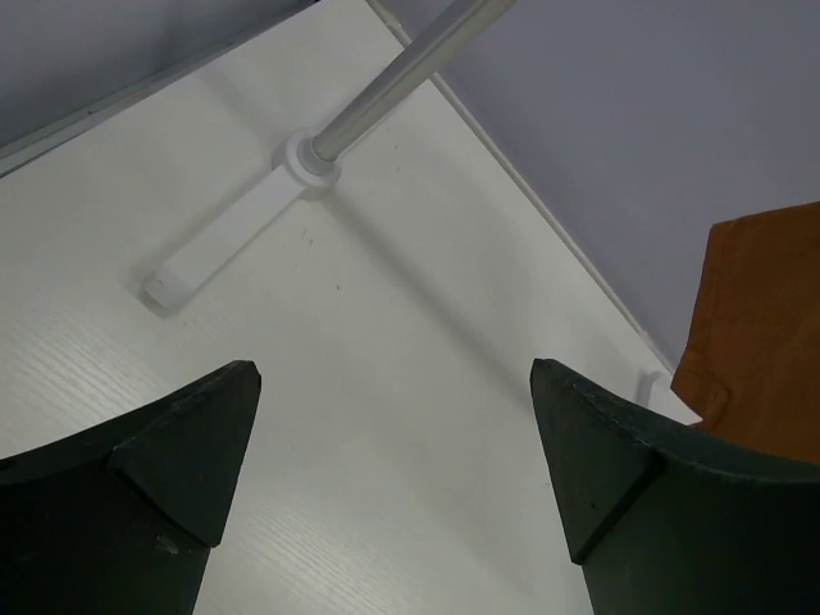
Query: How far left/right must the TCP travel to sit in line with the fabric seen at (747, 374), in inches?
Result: 11.2 inches right to line up with the fabric seen at (747, 374).
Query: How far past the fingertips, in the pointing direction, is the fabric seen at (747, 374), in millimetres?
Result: 138 millimetres from the fingertips.
